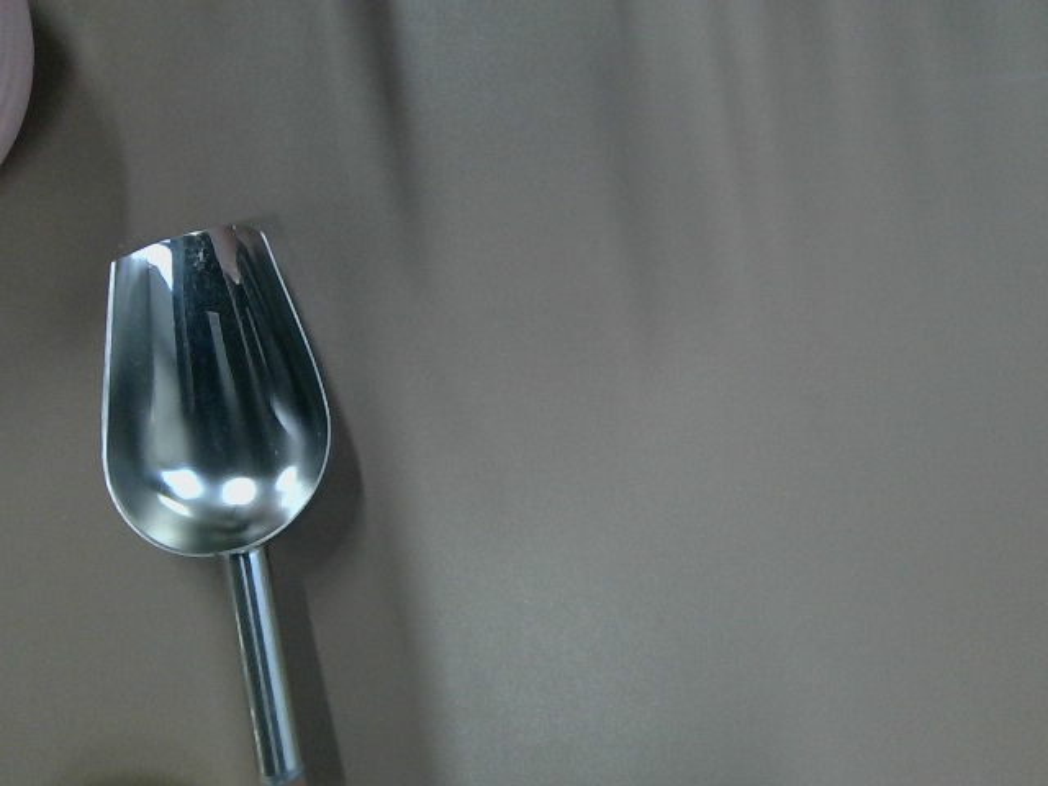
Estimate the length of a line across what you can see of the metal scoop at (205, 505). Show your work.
Real size ≈ 8.0 cm
Edges: (115, 505), (308, 505)
Apparent size = 308 - 115 = 193 px
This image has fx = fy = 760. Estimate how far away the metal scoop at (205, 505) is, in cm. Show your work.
Depth = focal length · real size / apparent size = 760 · 8.0 / 193 = 31.5 cm
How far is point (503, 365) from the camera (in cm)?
35.6
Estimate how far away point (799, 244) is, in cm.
35.4
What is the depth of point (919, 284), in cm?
35.5
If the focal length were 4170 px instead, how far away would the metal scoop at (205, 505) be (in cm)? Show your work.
Depth = focal length · real size / apparent size = 4170 · 8.0 / 193 = 172.8 cm
